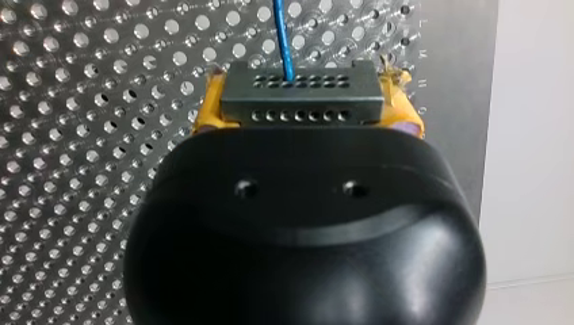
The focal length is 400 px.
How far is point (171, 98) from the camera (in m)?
0.29
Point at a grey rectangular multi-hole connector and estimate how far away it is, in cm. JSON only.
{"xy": [332, 96], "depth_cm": 12.5}
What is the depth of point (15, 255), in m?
0.34
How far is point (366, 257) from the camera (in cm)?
6.7
